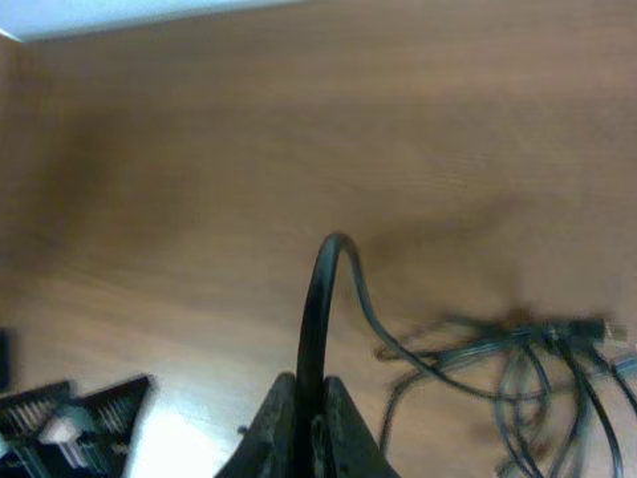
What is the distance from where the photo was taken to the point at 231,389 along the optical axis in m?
0.510

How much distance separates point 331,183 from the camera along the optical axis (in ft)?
1.596

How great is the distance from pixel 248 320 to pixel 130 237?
0.219m

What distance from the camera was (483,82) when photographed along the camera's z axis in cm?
43.4

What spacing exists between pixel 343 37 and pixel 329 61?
0.031 metres

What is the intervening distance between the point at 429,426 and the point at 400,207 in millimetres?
221

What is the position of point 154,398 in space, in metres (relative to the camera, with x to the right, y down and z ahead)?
(-0.211, 0.206, 0.550)

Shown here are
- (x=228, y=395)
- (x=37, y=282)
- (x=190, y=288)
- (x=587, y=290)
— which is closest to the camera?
(x=587, y=290)

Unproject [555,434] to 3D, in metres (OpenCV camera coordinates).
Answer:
(0.210, 0.174, 0.382)

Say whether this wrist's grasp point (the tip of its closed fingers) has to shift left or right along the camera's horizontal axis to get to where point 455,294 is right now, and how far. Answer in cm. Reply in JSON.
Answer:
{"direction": "right", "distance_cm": 13.6}

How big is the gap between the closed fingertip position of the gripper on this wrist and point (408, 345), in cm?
36.2

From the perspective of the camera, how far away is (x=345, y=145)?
0.484m

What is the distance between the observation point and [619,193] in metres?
0.381

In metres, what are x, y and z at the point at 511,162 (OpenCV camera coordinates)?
(0.187, -0.074, 0.417)

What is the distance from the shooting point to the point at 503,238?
1.357 ft

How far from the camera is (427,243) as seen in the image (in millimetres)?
440

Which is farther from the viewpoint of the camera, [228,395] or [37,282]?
[37,282]

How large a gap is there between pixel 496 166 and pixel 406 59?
0.154m

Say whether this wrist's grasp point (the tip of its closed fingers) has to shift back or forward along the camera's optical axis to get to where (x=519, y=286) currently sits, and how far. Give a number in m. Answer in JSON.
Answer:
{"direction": "forward", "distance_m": 0.309}

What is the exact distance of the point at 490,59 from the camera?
43.4 cm

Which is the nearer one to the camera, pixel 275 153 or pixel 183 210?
pixel 275 153

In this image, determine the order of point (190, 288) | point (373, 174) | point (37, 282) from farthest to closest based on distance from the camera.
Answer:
1. point (37, 282)
2. point (190, 288)
3. point (373, 174)

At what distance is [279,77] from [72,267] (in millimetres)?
409

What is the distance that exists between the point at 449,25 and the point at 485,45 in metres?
0.045

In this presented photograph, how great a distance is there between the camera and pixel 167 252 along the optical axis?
56.4 centimetres

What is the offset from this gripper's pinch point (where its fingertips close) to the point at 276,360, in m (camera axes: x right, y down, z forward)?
(-0.047, 0.104, 0.396)

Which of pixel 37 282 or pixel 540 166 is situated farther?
pixel 37 282
